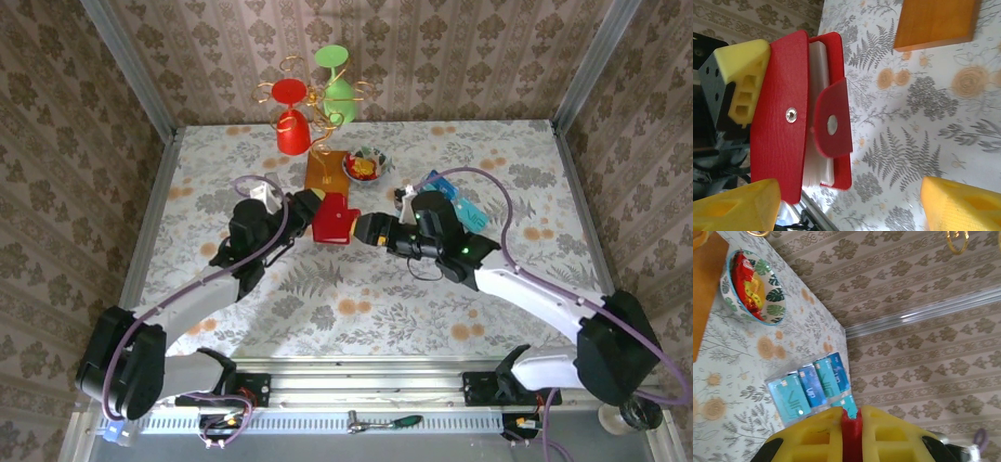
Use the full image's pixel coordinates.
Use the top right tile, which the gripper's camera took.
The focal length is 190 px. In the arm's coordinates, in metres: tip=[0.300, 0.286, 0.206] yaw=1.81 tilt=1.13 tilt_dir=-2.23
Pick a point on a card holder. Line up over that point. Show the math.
Card holder: pixel (782, 144)
Going straight down, the gripper lands at: (991, 181)
Gap right in the picture: about -0.045 m
Gap up in the picture: about 0.027 m
Picture right, in the arm's axes = (cos(yaw), sin(yaw)) = (cos(1.81), sin(1.81)) = (-0.237, 0.972)
Picture up, in the arm's axes = (-sin(yaw), cos(yaw)) = (-0.972, -0.237)
Move = gap right * picture right + gap up * picture up = -0.045 * (-0.237, 0.972) + 0.027 * (-0.972, -0.237) = (-0.016, -0.050) m
Goal = tip + move = (0.300, 0.286) + (-0.016, -0.050) = (0.284, 0.236) m
Length of the move = sqrt((-0.016)^2 + (-0.050)^2) = 0.052 m
Lined up before moving (within 0.02 m)? 0.052 >= 0.02, so no
